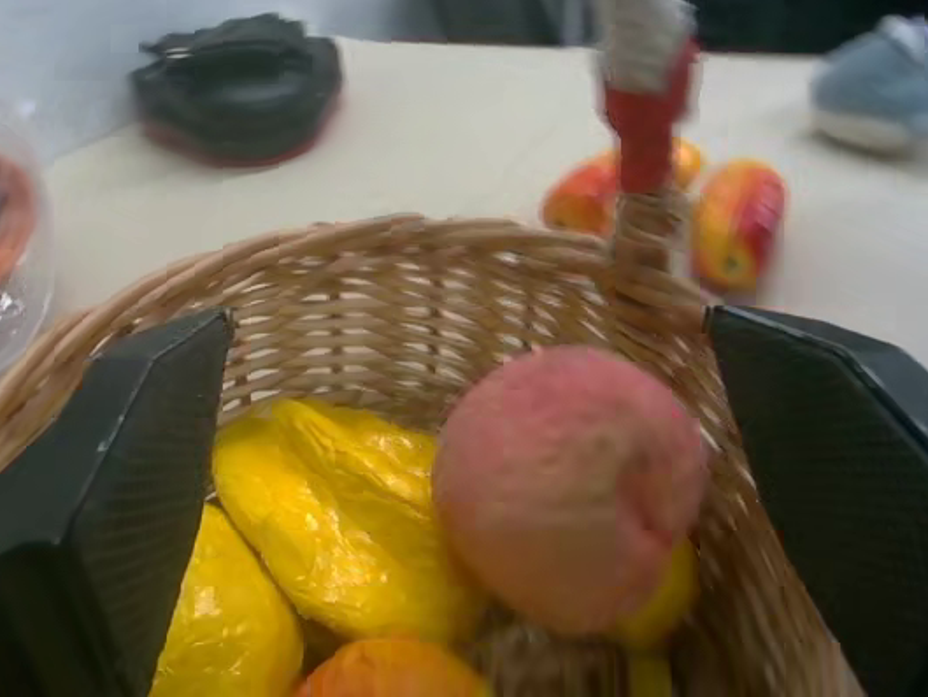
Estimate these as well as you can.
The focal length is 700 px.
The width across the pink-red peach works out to 6.2 centimeters.
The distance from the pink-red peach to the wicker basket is 10.5 centimeters.
